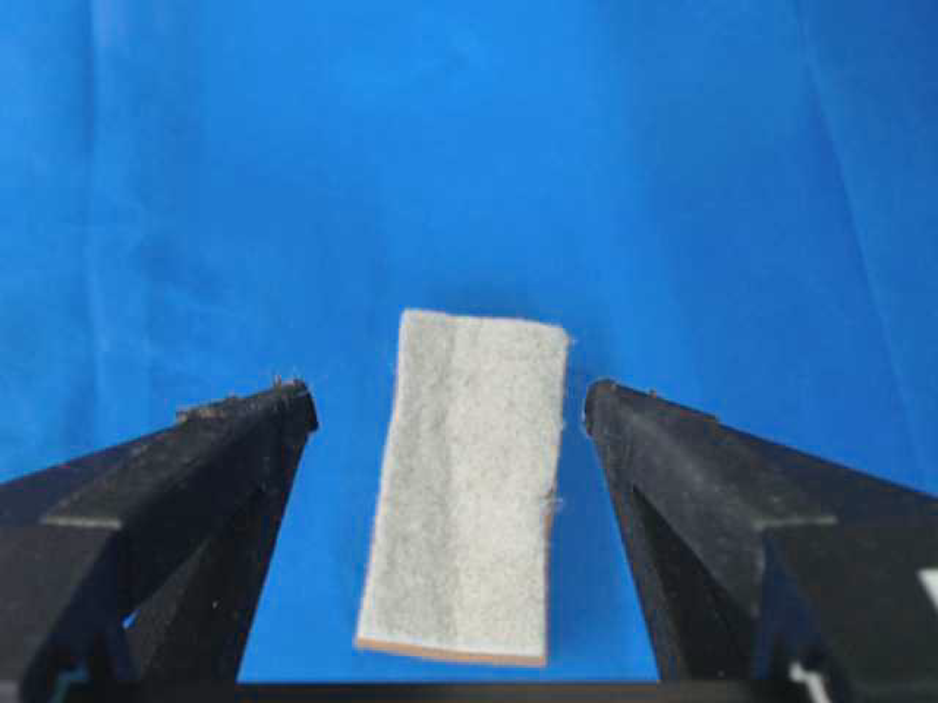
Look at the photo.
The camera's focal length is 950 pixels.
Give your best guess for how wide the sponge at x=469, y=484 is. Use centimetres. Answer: About 5 cm.
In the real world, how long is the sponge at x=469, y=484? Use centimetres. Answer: 11 cm end to end.
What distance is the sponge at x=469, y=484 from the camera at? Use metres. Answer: Maybe 0.30 m.
